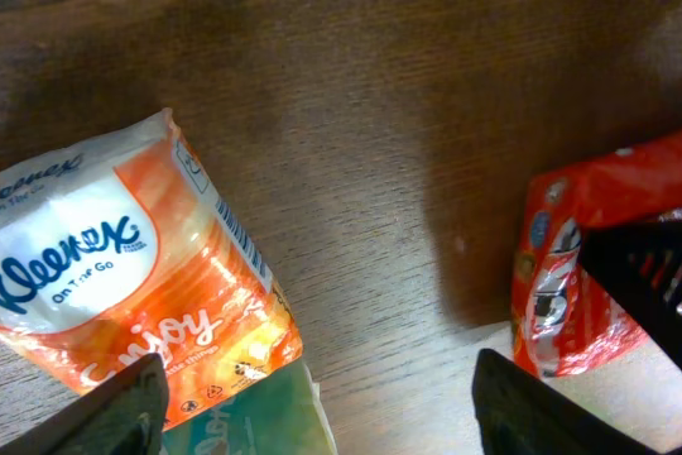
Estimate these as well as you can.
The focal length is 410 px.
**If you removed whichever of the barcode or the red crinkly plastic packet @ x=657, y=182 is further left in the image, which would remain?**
the red crinkly plastic packet

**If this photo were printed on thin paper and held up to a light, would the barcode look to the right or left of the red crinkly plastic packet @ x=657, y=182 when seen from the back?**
right

